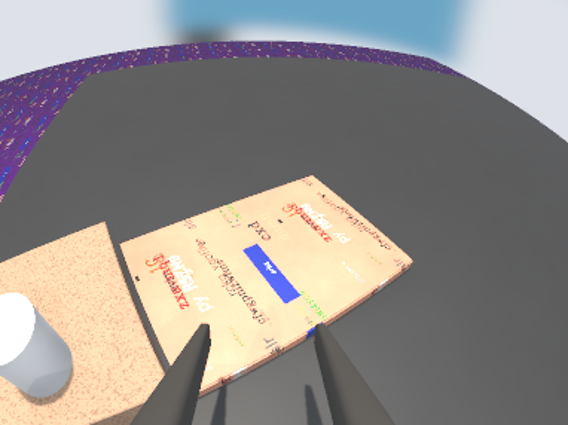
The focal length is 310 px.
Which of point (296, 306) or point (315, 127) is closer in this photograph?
point (296, 306)

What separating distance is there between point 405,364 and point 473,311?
80 mm

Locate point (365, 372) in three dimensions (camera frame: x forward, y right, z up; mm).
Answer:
(164, 49, -94)

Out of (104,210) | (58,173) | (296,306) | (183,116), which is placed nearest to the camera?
(296,306)

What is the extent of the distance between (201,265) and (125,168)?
0.167m

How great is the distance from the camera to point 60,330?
0.124m

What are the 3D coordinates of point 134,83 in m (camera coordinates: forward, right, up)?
(0.514, -0.280, 0.248)

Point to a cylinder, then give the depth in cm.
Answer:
(21, 345), 8.0 cm

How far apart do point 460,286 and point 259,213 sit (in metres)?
0.174

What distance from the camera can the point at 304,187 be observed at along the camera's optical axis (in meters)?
0.279

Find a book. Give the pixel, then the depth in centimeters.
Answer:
[259,274], 20.2 centimeters

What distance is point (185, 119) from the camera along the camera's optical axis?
39.3 centimetres

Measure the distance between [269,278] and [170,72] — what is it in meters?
0.551

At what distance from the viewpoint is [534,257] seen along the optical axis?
253 mm

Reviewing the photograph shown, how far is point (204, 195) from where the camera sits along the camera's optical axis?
0.898 ft

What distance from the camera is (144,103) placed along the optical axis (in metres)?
0.437

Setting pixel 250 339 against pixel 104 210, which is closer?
pixel 250 339

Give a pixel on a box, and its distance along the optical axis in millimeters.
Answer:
(92, 336), 126 millimeters

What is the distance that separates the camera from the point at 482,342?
18.1 centimetres

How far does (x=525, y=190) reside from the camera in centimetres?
35.5
